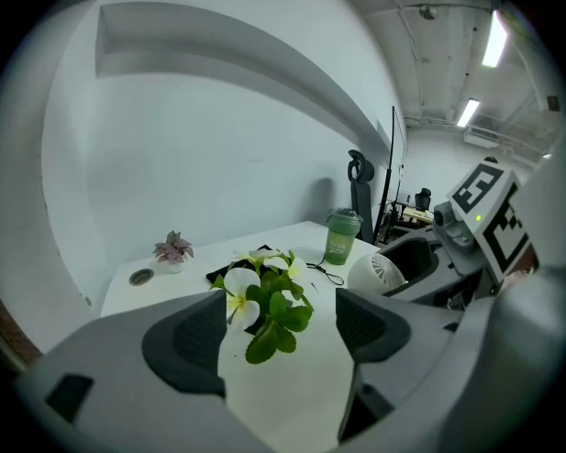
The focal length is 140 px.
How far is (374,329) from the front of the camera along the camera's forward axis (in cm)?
4.4

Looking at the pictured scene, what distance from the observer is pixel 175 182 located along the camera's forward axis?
35.7 centimetres

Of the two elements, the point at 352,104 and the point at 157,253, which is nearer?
the point at 157,253

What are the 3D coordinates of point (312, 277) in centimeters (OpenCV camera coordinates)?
(7.1, 12.3, 32.0)

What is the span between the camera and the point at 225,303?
83mm

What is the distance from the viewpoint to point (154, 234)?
1.154ft

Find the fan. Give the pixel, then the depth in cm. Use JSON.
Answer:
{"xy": [385, 273], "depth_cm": 12.7}

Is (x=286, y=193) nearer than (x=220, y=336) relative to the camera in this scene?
No

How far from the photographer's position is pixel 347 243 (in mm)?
341

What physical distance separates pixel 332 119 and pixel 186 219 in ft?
3.232

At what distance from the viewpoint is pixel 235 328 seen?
0.096 metres

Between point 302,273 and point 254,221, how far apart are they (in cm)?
49.4

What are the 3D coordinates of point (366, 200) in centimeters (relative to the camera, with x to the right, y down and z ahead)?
(51.2, -15.9, 76.6)

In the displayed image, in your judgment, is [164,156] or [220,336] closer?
[220,336]

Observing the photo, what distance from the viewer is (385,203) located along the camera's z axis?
1039 mm

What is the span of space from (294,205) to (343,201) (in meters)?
0.621

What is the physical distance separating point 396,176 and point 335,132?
1164 millimetres

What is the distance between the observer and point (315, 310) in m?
0.232
